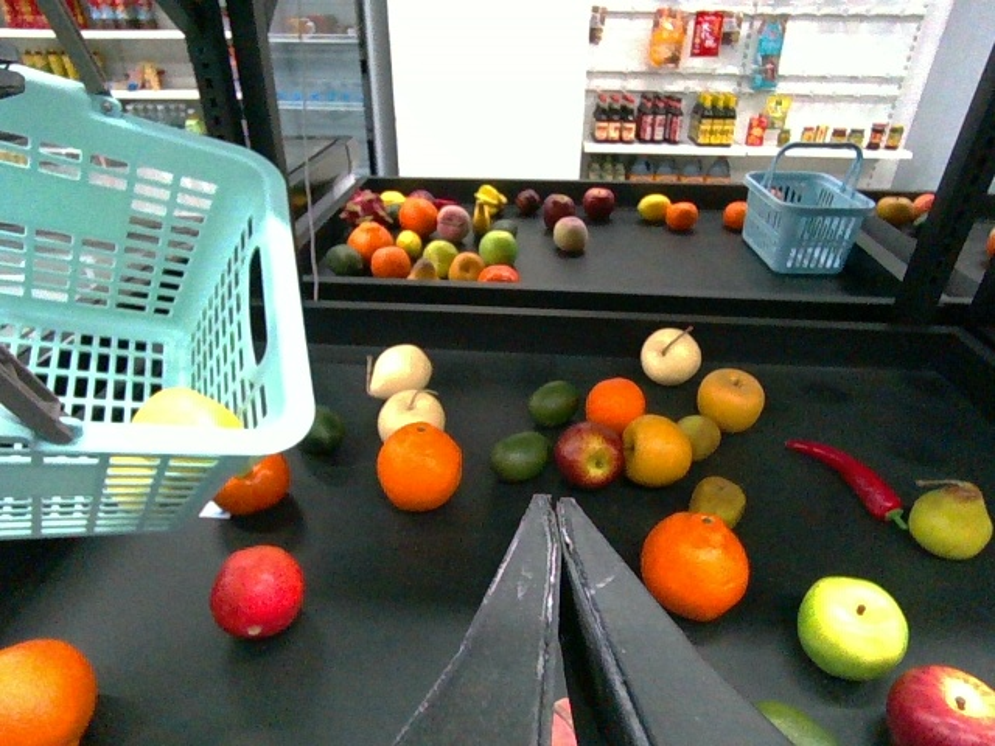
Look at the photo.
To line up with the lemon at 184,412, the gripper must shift left.
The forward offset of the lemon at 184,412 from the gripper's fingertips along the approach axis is 28.3 cm.
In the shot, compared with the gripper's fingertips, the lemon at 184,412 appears higher.
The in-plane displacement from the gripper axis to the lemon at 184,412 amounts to 22.7 cm left and 16.4 cm down.
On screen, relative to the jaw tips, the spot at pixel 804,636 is lower.
